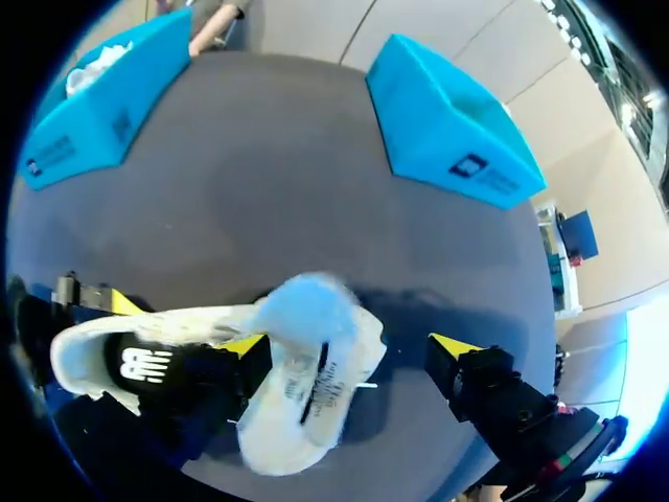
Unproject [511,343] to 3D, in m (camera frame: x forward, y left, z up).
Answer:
(0.341, -0.337, -0.180)

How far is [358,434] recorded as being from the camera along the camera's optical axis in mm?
194

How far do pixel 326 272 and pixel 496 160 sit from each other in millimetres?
305

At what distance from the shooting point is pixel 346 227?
0.844 ft

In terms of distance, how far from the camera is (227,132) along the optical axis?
22.6cm

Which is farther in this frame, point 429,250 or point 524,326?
point 524,326

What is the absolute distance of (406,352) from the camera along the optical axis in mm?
245

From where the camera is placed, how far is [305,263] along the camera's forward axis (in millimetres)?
228

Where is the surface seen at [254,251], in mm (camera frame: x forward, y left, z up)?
(209, 97, 6)

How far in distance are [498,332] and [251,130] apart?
0.52m

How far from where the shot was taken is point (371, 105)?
1.145ft

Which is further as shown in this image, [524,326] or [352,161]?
[524,326]

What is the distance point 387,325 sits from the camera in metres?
0.24

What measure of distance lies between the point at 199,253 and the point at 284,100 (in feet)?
0.87

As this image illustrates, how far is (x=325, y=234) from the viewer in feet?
0.80

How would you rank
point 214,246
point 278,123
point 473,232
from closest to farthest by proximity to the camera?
point 214,246 < point 278,123 < point 473,232

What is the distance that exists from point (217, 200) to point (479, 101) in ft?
2.17

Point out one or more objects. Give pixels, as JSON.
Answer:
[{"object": "pale shoe tongue", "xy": [305, 303]}]
